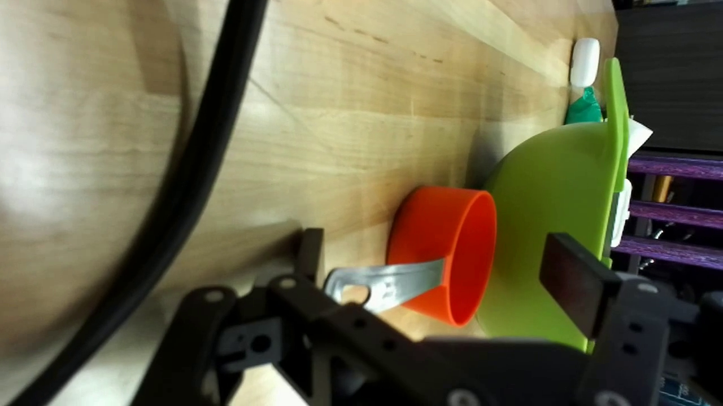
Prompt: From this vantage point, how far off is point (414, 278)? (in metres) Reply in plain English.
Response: In this image, the depth of point (414, 278) is roughly 0.176 metres.

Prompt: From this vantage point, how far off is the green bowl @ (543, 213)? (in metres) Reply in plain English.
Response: In this image, the depth of the green bowl @ (543, 213) is roughly 0.237 metres.

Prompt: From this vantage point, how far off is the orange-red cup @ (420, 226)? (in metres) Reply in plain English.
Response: In this image, the depth of the orange-red cup @ (420, 226) is roughly 0.204 metres.

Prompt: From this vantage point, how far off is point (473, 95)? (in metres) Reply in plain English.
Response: In this image, the depth of point (473, 95) is roughly 0.276 metres.

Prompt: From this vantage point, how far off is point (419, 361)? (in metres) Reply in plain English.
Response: In this image, the depth of point (419, 361) is roughly 0.079 metres.

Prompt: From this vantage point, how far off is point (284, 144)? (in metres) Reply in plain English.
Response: In this image, the depth of point (284, 144) is roughly 0.142 metres.

